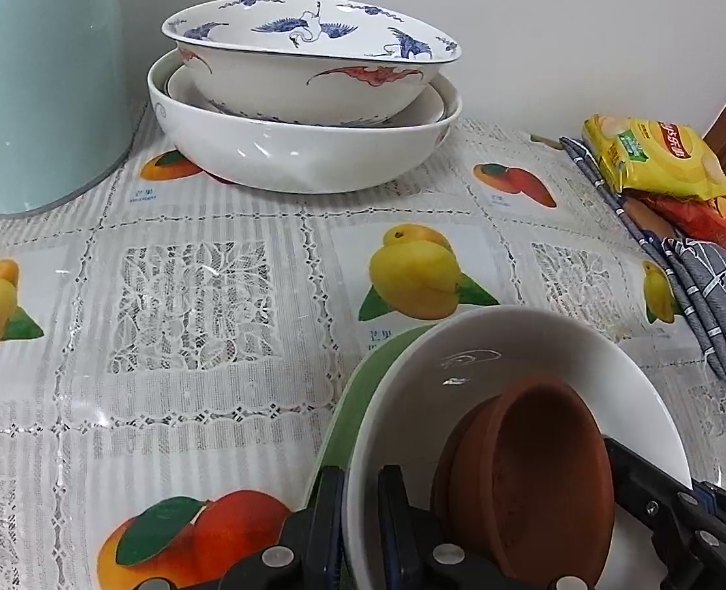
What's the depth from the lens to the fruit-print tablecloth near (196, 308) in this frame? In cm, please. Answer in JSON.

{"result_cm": 17.6}

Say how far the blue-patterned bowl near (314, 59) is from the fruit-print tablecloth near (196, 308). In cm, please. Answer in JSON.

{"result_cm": 12.6}

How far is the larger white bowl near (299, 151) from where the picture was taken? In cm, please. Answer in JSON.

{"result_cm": 17.7}

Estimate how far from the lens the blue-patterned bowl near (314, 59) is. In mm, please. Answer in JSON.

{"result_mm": 156}

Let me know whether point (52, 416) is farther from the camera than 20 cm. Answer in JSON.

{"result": false}

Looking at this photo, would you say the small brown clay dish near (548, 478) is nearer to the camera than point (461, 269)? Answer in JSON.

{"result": true}

